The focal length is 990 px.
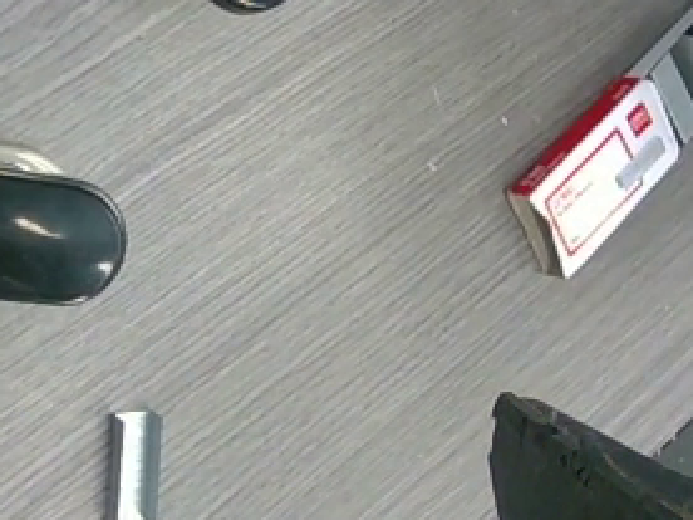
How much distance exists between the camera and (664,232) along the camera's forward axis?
1.355ft

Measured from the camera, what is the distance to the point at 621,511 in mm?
106

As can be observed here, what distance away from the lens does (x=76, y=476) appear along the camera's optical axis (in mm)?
276

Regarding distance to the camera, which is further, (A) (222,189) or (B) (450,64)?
(B) (450,64)

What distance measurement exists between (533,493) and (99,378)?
170 mm

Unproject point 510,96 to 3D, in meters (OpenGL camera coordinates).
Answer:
(0.056, 0.056, -0.351)

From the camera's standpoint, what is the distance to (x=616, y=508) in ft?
0.35

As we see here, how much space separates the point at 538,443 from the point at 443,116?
21.4 centimetres

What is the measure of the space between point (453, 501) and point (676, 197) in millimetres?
153

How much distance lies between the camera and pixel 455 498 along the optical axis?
369 millimetres

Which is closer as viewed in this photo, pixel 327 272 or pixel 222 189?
pixel 222 189

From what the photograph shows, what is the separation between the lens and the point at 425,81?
32.7 cm

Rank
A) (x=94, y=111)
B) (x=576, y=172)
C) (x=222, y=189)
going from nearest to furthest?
(x=94, y=111) < (x=222, y=189) < (x=576, y=172)

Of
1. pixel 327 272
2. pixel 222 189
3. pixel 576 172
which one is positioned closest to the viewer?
pixel 222 189

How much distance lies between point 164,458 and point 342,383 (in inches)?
2.63

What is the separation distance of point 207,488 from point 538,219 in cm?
14.9

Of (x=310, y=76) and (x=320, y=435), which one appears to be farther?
(x=320, y=435)

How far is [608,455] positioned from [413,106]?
0.22 meters

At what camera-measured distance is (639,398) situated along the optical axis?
422 mm

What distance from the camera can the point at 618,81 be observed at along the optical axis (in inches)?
14.85

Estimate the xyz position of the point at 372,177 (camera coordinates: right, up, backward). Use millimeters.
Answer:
(8, 26, -321)

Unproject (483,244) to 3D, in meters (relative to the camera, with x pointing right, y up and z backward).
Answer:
(0.047, 0.005, -0.355)

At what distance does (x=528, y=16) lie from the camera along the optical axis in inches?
13.76
